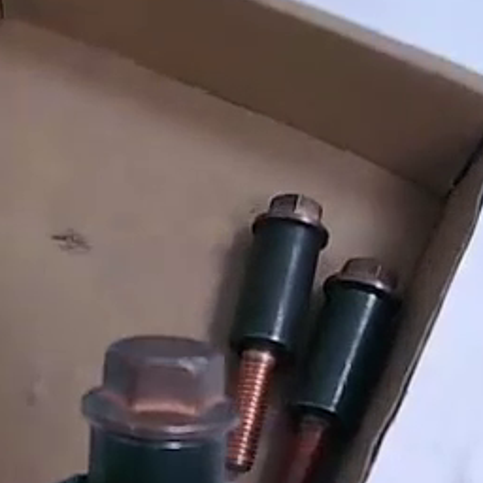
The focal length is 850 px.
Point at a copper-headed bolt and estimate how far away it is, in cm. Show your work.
Pixel: (287, 233)
Edges: (239, 472), (297, 195)
Size in the image = √((297 − 239)² + (472 − 195)²) = 283 px
Real size ≈ 8.2 cm
Depth = focal length × real size / size in the image = 850 × 8.2 / 283 = 24.6 cm
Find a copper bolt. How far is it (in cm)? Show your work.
Pixel: (259, 363)
Edges: (238, 473), (260, 349)
Size in the image = √((260 − 238)² + (473 − 349)²) = 126 px
Real size ≈ 3.5 cm
Depth = focal length × real size / size in the image = 850 × 3.5 / 126 = 23.6 cm
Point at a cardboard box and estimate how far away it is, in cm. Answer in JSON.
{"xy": [27, 176], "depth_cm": 27.5}
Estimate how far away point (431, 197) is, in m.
0.272
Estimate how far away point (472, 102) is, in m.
0.241
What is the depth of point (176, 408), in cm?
11.9
